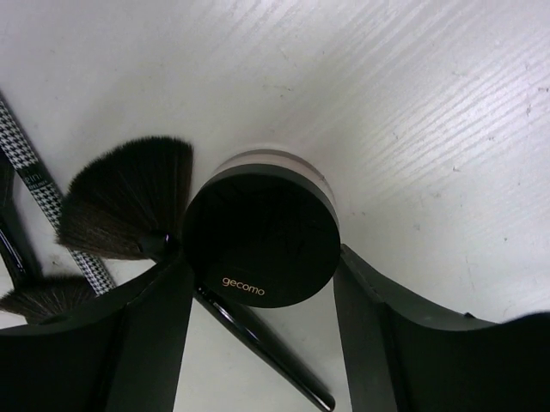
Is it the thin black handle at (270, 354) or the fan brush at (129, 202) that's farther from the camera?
thin black handle
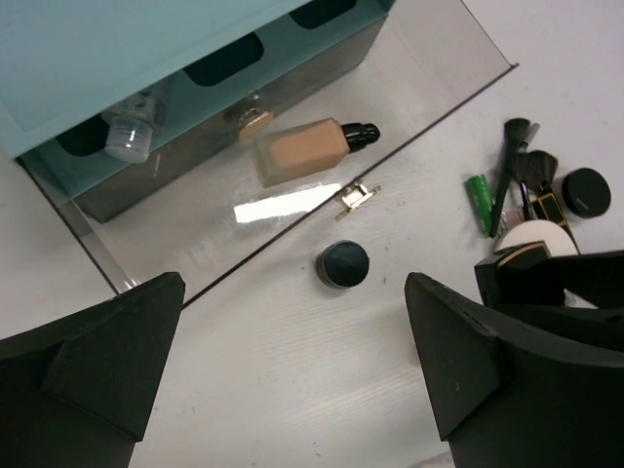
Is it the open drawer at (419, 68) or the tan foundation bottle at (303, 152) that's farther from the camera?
open drawer
